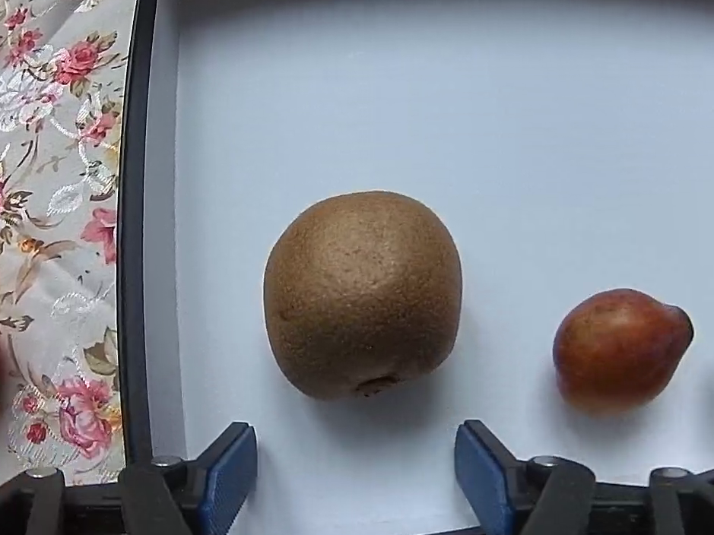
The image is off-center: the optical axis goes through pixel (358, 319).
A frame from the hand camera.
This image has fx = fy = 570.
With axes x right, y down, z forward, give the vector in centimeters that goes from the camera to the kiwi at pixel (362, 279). [0.1, -0.5, 12.3]
